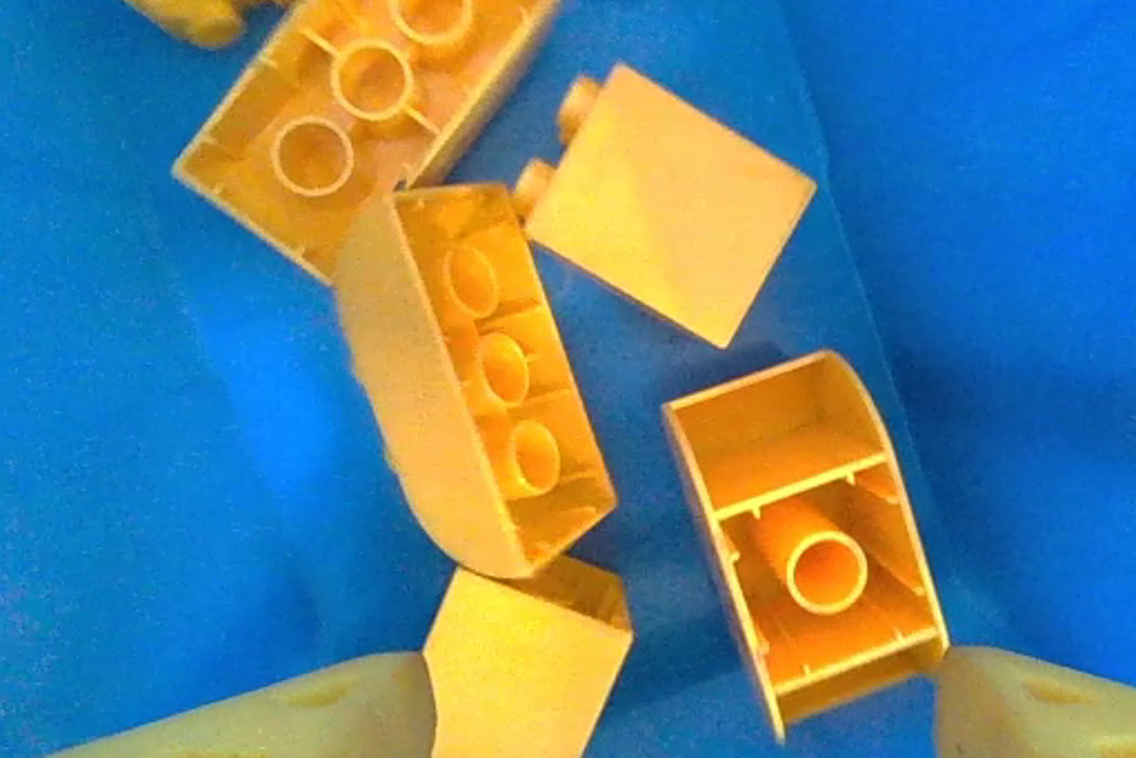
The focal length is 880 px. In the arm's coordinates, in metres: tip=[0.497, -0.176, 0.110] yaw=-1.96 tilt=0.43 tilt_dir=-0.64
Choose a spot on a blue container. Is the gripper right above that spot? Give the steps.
Blue container: at (1061, 65)
Where the gripper would land: (633, 535)
Offset right in the image: about 0.044 m
Offset up in the image: about 0.069 m
Image right, in the arm's axes = (cos(yaw), sin(yaw)) = (cos(-1.96), sin(-1.96)) = (-0.379, -0.925)
Image up, in the arm's axes = (-sin(yaw), cos(yaw)) = (0.925, -0.379)
Move = offset right * image right + offset up * image up = 0.044 * (-0.379, -0.925) + 0.069 * (0.925, -0.379) = (0.047, -0.067) m
New position = tip + move = (0.497, -0.176) + (0.047, -0.067) = (0.544, -0.243) m
Distance to move = sqrt(0.047^2 + (-0.067)^2) = 0.082 m
Lined up (within 0.02 m)? 0.082 >= 0.02, so no
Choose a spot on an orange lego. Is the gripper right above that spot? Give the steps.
Orange lego: at (794, 483)
Where the gripper would land: (633, 535)
Offset right in the image: about 0.023 m
Offset up in the image: about 0.016 m
Image right, in the arm's axes = (cos(yaw), sin(yaw)) = (cos(-1.96), sin(-1.96)) = (-0.379, -0.925)
Image up, in the arm's axes = (-sin(yaw), cos(yaw)) = (0.925, -0.379)
Move = offset right * image right + offset up * image up = 0.023 * (-0.379, -0.925) + 0.016 * (0.925, -0.379) = (0.006, -0.027) m
New position = tip + move = (0.497, -0.176) + (0.006, -0.027) = (0.503, -0.203) m
Distance to move = sqrt(0.006^2 + (-0.027)^2) = 0.028 m
Lined up (within 0.02 m)? 0.028 >= 0.02, so no
